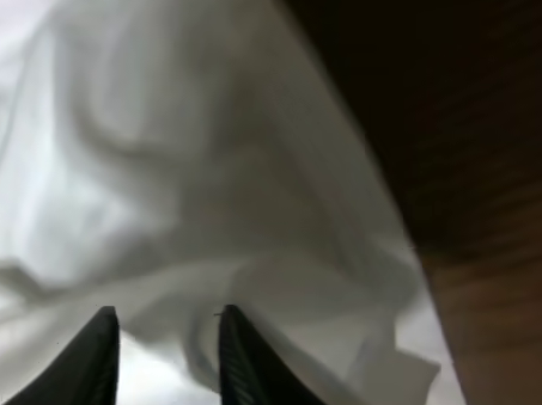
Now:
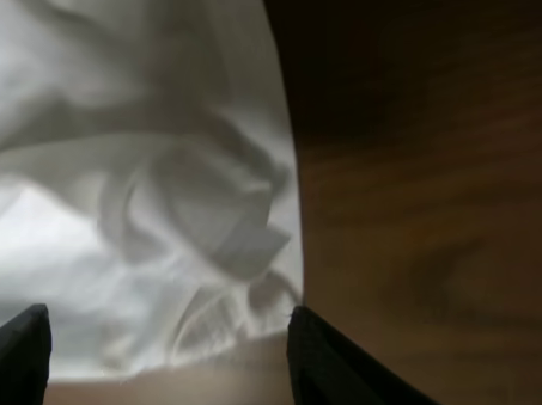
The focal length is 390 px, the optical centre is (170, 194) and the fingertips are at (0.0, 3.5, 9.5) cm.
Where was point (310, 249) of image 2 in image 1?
[469, 378]
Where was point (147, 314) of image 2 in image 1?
out of view
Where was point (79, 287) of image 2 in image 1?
out of view
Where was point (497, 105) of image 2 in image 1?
out of view
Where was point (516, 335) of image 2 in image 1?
out of view
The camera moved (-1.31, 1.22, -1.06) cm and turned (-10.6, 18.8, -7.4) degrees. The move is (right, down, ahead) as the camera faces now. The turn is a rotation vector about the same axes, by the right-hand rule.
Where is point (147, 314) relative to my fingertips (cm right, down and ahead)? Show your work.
Same point in image 1: out of view, so can't triangulate
Estimated depth ≈ 16.9 cm
Right of the camera = (x - centre x) · depth / focal length = (147 - 170) · 16.9 / 390 = -1.0 cm
Down from the camera = (y - centre y) · depth / focal length = (314 - 194) · 16.9 / 390 = 5.2 cm
Offset = (right, down, depth) - fingertips = (-1.0, 5.2, 16.9) - (0.0, 3.5, 9.5) = (-1.0, 1.7, 7.4) cm
Between the fingers? no
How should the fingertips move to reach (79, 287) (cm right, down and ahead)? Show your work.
Same point in image 1: out of view, so can't triangulate
Estimated depth ≈ 16.8 cm
Right of the camera = (x - centre x) · depth / focal length = (79 - 170) · 16.8 / 390 = -3.9 cm
Down from the camera = (y - centre y) · depth / focal length = (287 - 194) · 16.8 / 390 = 4.0 cm
Offset = (right, down, depth) - fingertips = (-3.9, 4.0, 16.8) - (0.0, 3.5, 9.5) = (-3.9, 0.5, 7.3) cm
Between the fingers? no
